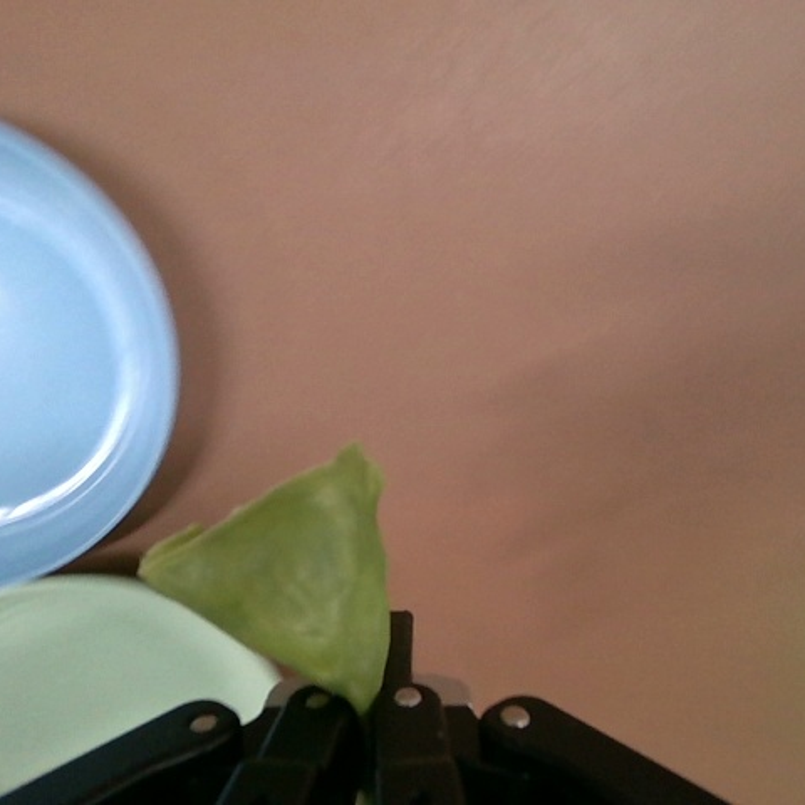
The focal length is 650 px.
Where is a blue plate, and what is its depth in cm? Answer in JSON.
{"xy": [32, 364], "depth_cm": 26.6}
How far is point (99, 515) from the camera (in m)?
0.270
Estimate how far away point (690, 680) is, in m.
0.363
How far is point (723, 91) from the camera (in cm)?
29.8
